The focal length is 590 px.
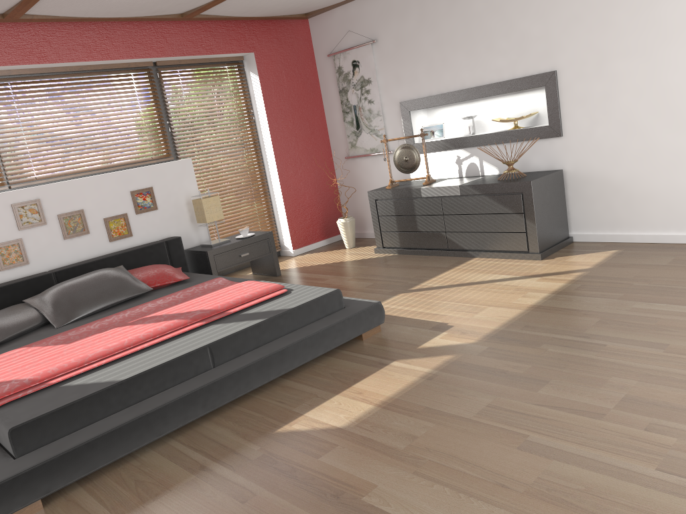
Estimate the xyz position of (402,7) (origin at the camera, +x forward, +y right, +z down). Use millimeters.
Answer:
(5458, 551, -2292)

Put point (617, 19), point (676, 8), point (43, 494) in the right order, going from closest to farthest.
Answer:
point (43, 494), point (676, 8), point (617, 19)

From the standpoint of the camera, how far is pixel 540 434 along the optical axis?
7.24 feet

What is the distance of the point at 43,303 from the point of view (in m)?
3.93

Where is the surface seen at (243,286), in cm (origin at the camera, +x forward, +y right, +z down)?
(378, -63, 19)

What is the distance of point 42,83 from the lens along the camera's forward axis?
4.80 meters

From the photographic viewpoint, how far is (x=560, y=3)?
14.6 feet

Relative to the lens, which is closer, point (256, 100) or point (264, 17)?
point (264, 17)

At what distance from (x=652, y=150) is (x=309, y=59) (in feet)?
11.8

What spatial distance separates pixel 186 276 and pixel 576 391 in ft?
9.83

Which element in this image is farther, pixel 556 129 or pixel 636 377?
pixel 556 129

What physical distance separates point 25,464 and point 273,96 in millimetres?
4541

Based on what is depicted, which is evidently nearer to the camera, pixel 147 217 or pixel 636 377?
pixel 636 377

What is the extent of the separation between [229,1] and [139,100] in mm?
1236

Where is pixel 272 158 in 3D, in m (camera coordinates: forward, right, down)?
(6.14, -0.72, -1.01)

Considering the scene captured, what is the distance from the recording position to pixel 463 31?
5.09m

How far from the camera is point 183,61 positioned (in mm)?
5554

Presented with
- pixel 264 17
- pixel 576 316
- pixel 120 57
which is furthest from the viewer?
pixel 264 17

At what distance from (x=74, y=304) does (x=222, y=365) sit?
1514 mm

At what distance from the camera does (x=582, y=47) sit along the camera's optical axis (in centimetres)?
442

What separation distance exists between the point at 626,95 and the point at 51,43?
435cm

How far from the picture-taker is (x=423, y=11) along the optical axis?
531 centimetres

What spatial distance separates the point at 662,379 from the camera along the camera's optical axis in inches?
96.4
